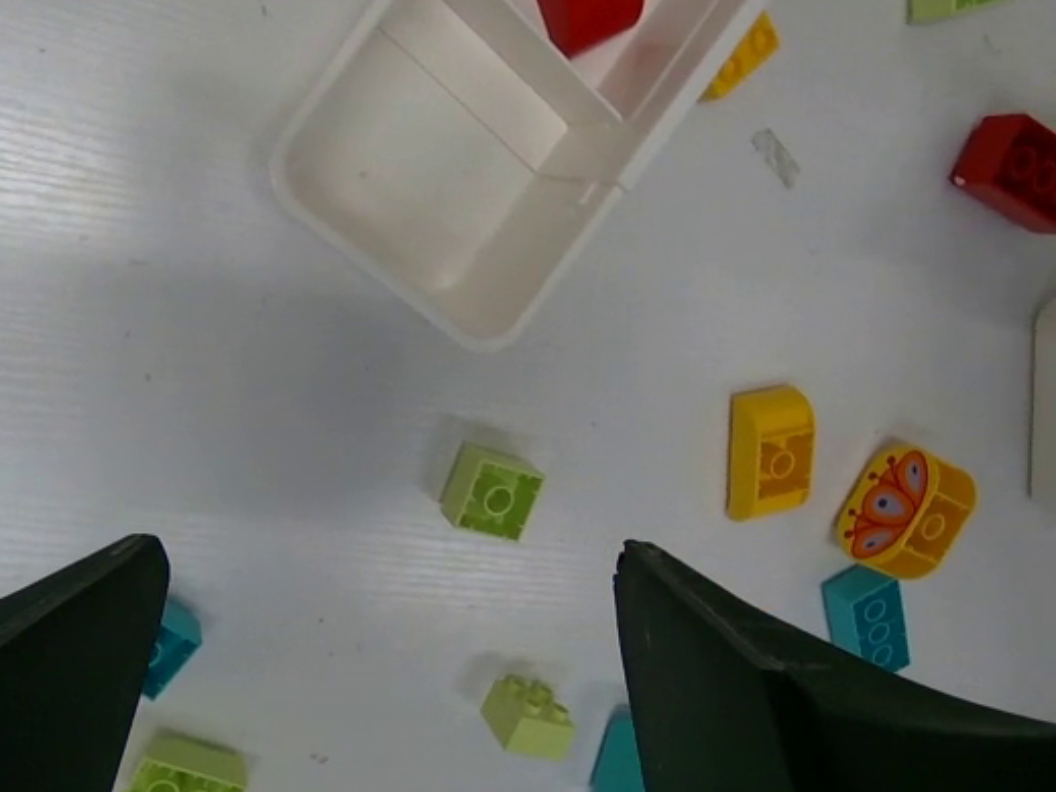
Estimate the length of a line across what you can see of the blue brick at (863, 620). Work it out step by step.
Physical size ≈ 3.9 cm
Endpoints: (828, 626), (904, 615)
Size in pixels = √((904 - 828)² + (626 - 615)²) = 77 px
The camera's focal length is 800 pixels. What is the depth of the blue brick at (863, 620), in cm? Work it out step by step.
Depth = focal length · physical size / size in pixels = 800 · 3.9 / 77 = 40.5 cm
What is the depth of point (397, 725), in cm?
38.2
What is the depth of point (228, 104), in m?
0.275
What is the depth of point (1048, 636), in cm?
50.5
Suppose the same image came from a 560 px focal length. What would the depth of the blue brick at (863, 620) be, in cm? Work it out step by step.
Depth = focal length · physical size / size in pixels = 560 · 3.9 / 77 = 28.4 cm
